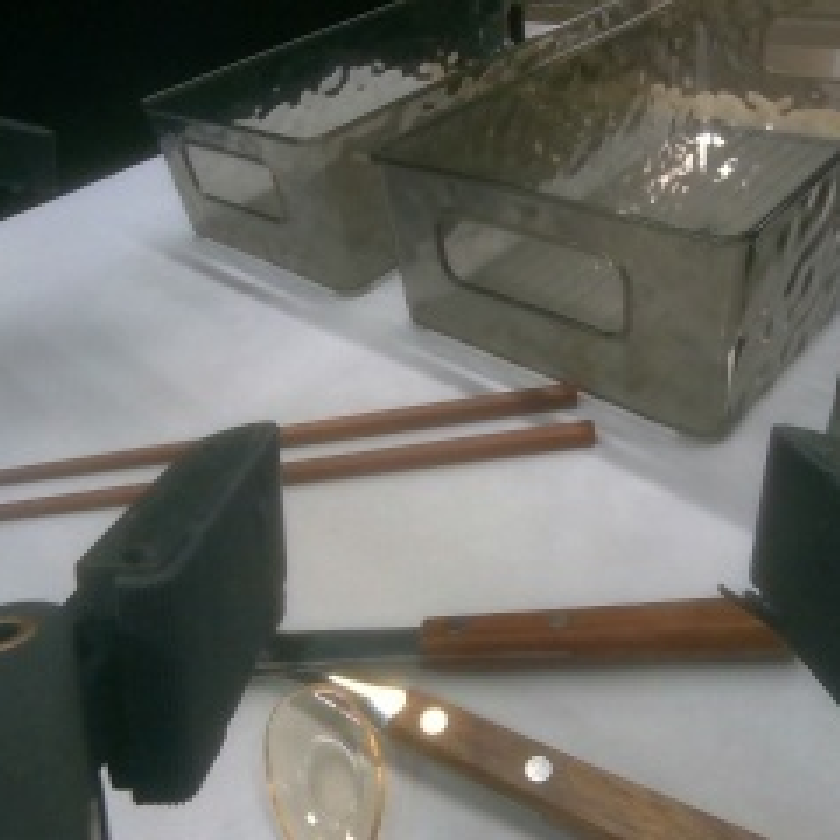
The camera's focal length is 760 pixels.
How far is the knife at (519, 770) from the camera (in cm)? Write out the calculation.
Physical size ≈ 1.3 cm
Endpoints: (508, 797), (533, 739)
Size in pixels = √((533 - 508)² + (797 - 739)²) = 63 px
Distance = focal length × physical size / size in pixels = 760 × 1.3 / 63 = 15.7 cm
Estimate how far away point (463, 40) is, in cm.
54.4
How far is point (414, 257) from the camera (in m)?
0.306
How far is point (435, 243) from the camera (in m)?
0.290
